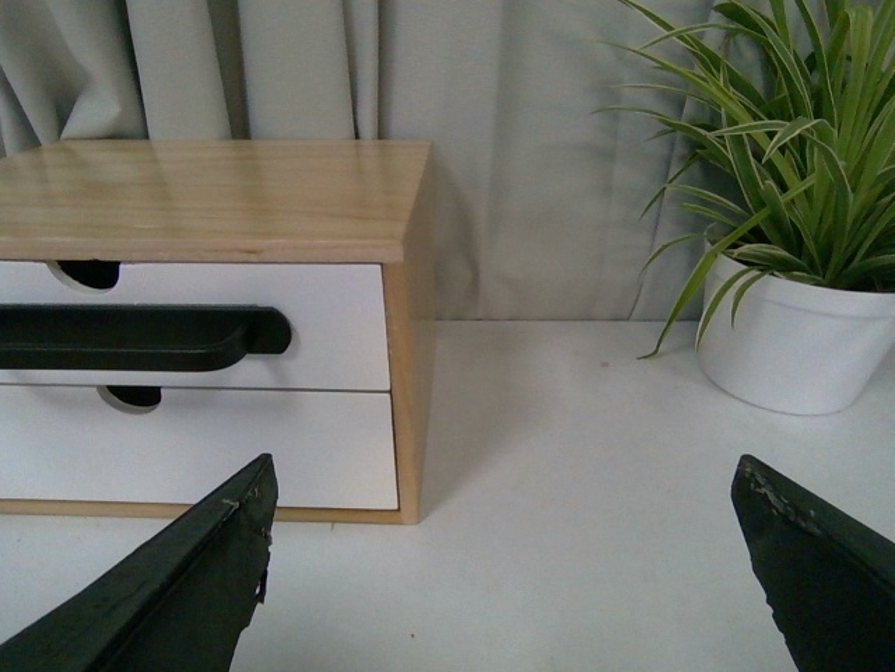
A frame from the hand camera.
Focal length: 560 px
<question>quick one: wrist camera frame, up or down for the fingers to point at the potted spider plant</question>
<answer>up</answer>
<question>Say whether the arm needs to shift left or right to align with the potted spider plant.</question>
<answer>right</answer>
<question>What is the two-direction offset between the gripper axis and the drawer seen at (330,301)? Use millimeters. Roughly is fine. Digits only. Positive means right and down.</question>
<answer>-70, 59</answer>
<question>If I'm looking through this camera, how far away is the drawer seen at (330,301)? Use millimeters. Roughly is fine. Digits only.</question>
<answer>294</answer>
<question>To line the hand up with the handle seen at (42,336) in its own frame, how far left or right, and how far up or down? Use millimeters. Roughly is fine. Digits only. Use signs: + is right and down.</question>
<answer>-219, 71</answer>
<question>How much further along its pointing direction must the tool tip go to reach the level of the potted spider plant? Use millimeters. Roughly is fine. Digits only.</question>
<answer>247</answer>
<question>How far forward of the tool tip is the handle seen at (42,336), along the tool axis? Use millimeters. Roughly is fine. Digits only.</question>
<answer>172</answer>
